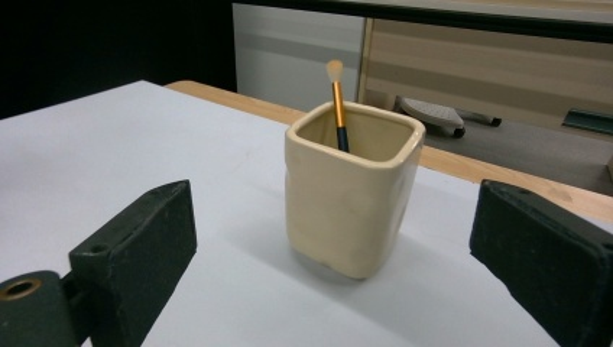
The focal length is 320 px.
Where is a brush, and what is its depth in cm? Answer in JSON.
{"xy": [334, 65], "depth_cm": 24.1}
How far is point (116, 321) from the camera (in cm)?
6.1
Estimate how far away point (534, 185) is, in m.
0.379
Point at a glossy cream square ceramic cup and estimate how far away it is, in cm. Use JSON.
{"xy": [347, 188], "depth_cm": 19.1}
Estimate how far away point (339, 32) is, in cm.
140.9
